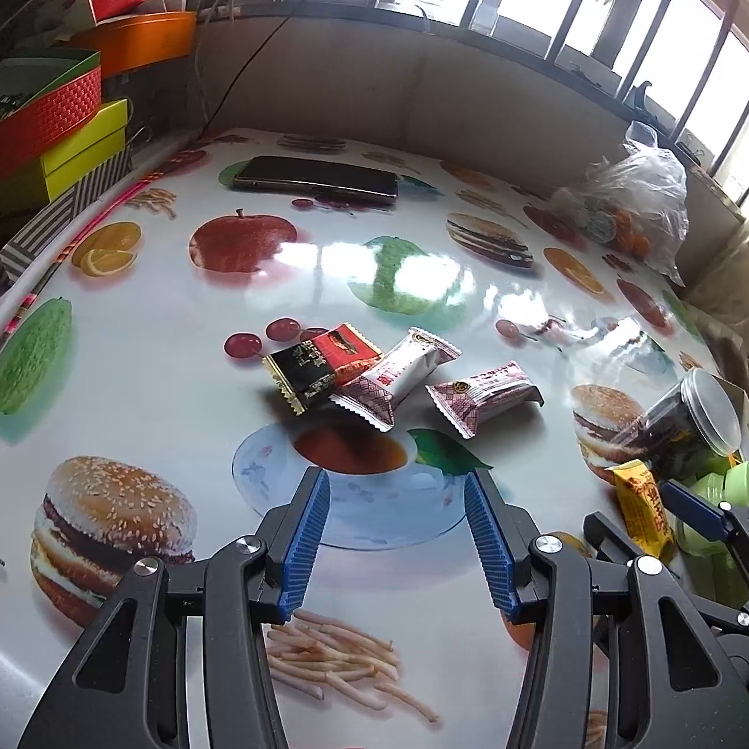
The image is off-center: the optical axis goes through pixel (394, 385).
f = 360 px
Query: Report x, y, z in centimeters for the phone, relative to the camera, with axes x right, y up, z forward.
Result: (-12.5, 21.1, 28.7)
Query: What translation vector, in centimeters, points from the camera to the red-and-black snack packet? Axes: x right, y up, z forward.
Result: (-4.0, 0.8, 16.3)
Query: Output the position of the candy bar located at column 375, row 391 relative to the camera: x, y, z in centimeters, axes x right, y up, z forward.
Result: (-0.8, -0.2, 16.4)
